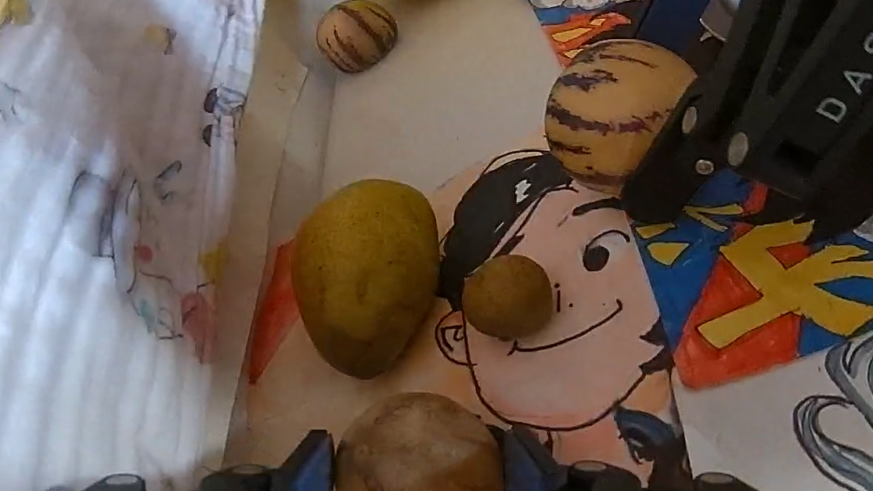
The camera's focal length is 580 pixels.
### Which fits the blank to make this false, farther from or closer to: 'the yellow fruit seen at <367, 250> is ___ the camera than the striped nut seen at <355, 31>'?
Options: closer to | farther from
farther from

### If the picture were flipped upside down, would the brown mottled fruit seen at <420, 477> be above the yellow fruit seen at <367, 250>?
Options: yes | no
yes

